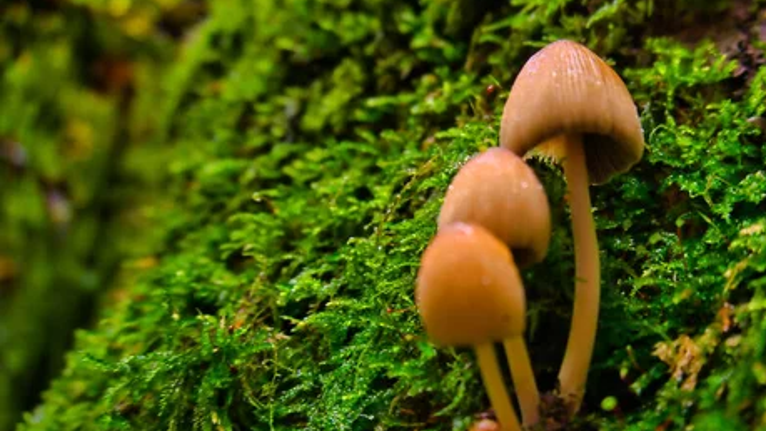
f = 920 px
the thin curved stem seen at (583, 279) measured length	4 cm.
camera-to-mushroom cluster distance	12 cm.
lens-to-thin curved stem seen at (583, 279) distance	13 cm.
